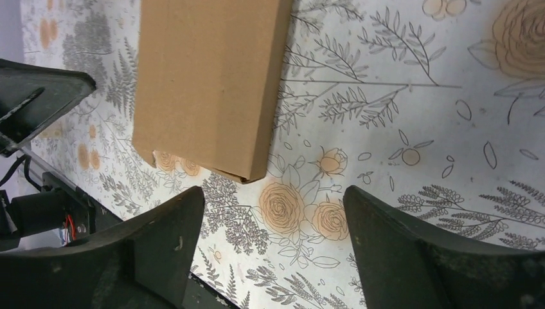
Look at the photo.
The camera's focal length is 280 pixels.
Operator: what depth is the spot at pixel [69, 13] at
Tell me briefly.
Robot: Looks like 384 mm.
Operator: Need to know the nearer one: the spot at pixel [321, 36] or the spot at pixel [400, 44]. Answer in a sentence.
Robot: I'd say the spot at pixel [400, 44].
Operator: What's the camera depth reading for the spot at pixel [128, 117]? Answer in a sentence.
Robot: Its depth is about 322 mm.
Operator: what is distance between the spot at pixel [328, 160] and the spot at pixel [254, 226]
Tell me briefly.
Robot: Looks like 87 mm.
